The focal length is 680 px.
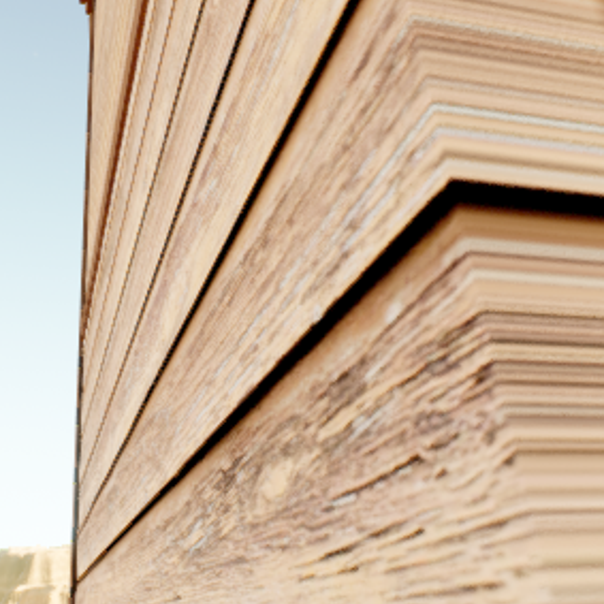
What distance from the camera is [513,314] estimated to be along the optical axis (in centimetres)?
42

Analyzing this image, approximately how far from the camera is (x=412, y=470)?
47cm

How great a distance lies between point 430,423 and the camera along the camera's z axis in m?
0.45

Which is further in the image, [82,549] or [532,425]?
[82,549]

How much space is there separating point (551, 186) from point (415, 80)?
0.12 meters

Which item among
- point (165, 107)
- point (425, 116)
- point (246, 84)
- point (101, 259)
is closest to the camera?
point (425, 116)

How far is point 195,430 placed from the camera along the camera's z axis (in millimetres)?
1084

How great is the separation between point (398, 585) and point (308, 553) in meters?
0.16

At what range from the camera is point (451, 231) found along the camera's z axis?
44 cm

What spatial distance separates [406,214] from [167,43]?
1.29 metres

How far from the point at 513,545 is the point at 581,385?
0.33 feet

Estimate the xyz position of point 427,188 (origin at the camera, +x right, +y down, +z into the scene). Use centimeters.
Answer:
(8, -8, 47)

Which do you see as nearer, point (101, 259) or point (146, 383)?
point (146, 383)

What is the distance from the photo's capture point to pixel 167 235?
1439 millimetres

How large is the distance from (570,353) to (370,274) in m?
0.17

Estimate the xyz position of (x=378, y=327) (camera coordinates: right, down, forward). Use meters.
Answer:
(0.05, 0.02, 0.53)

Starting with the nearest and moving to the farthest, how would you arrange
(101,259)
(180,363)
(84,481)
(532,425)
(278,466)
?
(532,425) < (278,466) < (180,363) < (101,259) < (84,481)

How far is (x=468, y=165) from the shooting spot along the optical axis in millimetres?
458

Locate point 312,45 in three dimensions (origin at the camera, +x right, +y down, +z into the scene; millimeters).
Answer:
(7, -256, 689)

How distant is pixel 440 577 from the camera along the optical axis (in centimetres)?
43

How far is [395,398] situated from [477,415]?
3.7 inches

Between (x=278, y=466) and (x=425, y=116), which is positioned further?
(x=278, y=466)

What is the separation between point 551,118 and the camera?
1.66 feet
